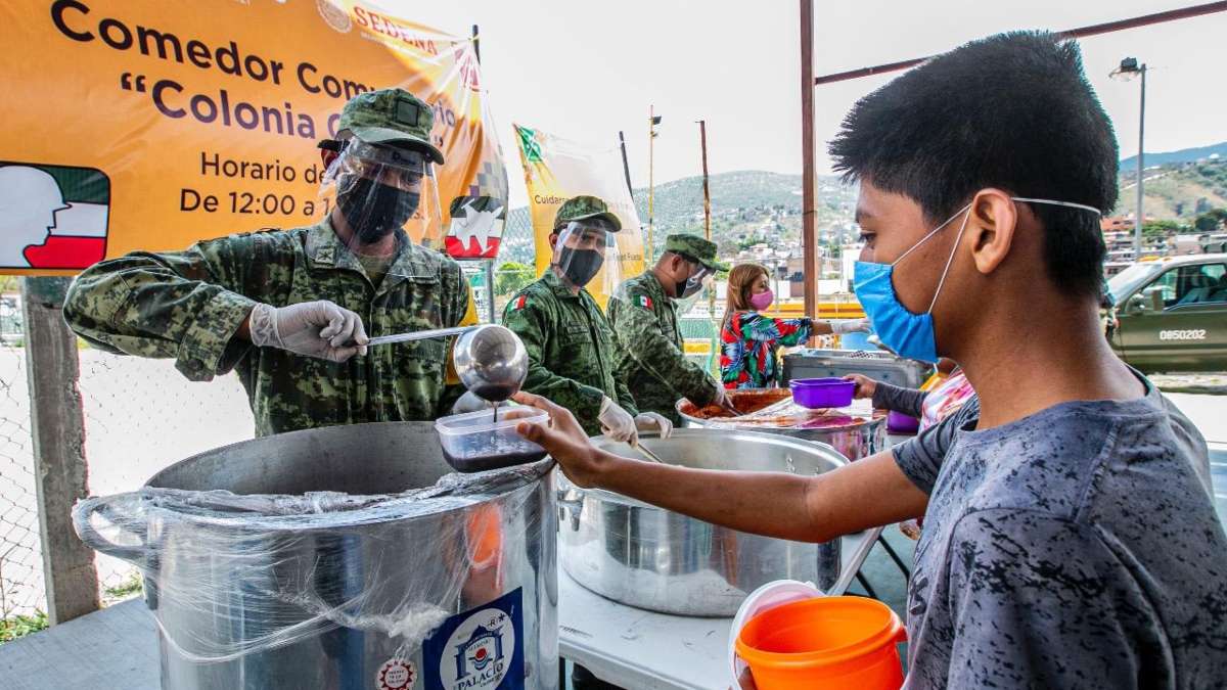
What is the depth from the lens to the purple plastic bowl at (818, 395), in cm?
250.8
